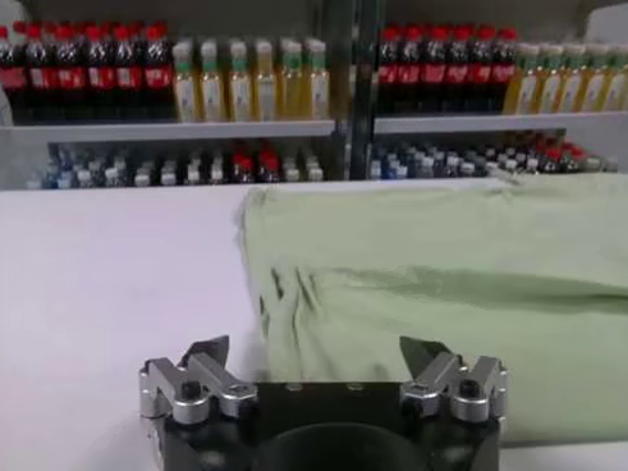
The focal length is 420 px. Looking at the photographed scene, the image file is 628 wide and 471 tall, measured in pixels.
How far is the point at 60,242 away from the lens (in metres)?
0.368

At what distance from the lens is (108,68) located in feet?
3.415

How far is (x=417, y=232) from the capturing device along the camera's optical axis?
407 millimetres

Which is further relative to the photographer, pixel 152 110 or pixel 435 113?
pixel 435 113

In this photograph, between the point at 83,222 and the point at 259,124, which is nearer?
the point at 83,222

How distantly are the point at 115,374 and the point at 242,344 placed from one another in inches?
2.96

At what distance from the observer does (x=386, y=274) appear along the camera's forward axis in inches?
12.96

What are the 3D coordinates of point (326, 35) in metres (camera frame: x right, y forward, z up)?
(0.034, 1.190, 0.559)

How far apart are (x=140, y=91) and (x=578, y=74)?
124.9 cm

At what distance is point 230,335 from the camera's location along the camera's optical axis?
269 millimetres

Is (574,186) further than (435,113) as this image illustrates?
No

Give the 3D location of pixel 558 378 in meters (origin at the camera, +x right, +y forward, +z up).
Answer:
(0.142, 0.250, -0.083)

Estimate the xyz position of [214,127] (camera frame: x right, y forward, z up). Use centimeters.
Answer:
(-26.8, 112.0, 28.9)

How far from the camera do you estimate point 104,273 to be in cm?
32.7

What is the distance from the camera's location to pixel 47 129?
3.436 ft

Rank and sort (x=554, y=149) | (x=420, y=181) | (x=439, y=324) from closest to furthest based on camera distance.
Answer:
1. (x=439, y=324)
2. (x=420, y=181)
3. (x=554, y=149)

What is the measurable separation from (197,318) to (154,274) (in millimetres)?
71

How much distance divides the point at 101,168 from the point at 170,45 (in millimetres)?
397

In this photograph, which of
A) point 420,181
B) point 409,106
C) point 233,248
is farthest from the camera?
point 409,106

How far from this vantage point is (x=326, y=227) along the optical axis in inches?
16.19

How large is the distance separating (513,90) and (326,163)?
58.7 cm

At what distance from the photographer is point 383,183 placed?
1.687ft

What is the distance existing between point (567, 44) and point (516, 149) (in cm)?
34.5
